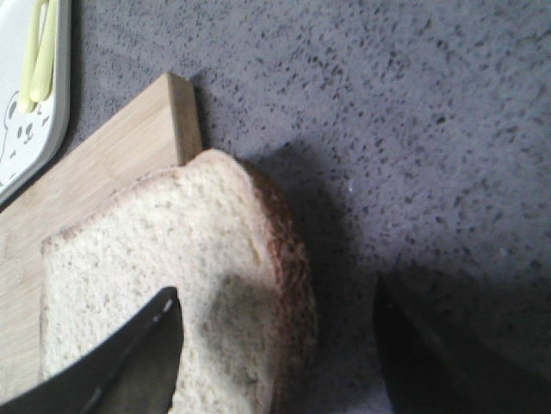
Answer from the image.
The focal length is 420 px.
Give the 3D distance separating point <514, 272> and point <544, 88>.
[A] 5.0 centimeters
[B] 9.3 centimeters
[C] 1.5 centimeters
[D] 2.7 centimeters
[A]

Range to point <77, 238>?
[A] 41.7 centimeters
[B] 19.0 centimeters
[B]

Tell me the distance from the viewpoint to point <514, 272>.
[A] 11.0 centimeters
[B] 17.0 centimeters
[A]

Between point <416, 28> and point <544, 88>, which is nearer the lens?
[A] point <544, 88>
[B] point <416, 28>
[A]

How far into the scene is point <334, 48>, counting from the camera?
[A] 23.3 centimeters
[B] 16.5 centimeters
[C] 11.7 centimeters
[B]

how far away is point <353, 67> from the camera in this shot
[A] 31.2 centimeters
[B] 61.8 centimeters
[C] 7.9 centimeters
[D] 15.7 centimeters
[D]

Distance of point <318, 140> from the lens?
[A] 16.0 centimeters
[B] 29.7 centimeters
[A]

